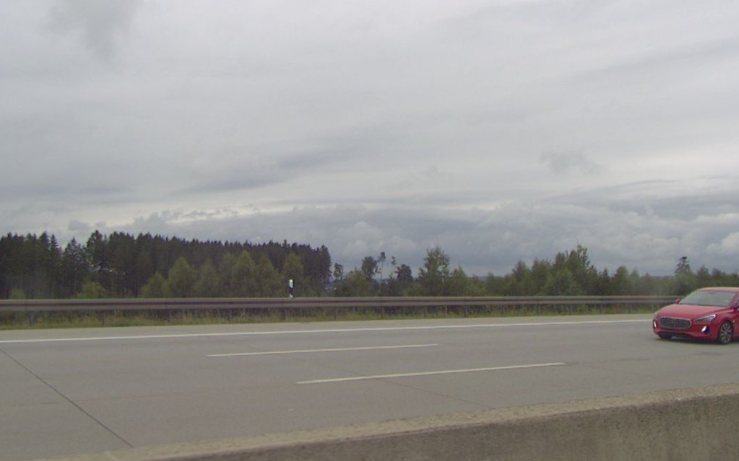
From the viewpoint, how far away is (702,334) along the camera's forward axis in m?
20.9

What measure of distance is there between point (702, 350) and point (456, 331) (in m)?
5.69

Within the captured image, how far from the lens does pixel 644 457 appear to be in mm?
3316

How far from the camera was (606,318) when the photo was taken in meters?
25.9

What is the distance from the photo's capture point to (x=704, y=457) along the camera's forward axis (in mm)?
3514

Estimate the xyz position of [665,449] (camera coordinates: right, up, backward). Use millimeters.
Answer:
(1345, -969, -3392)

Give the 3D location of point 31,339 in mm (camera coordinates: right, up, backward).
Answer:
(-7162, -2217, -14304)

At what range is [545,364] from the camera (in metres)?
13.6

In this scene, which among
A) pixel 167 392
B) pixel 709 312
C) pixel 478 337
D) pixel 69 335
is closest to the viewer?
pixel 167 392

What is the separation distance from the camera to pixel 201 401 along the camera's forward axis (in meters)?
8.73

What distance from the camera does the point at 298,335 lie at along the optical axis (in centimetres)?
1722

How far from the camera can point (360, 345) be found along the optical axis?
15.6m

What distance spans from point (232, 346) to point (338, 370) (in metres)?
3.61

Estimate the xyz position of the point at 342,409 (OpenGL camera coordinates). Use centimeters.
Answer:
(-36, -215, -881)

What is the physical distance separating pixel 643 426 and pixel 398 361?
10.1 metres

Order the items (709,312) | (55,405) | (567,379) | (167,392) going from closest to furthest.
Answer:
(55,405), (167,392), (567,379), (709,312)

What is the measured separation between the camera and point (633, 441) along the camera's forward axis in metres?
3.27

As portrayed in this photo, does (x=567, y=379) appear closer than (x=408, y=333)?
Yes

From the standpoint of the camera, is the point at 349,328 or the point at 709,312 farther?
the point at 709,312

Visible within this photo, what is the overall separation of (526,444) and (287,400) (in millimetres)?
6541

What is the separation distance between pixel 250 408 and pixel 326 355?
5217 millimetres

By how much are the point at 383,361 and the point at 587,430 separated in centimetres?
1030
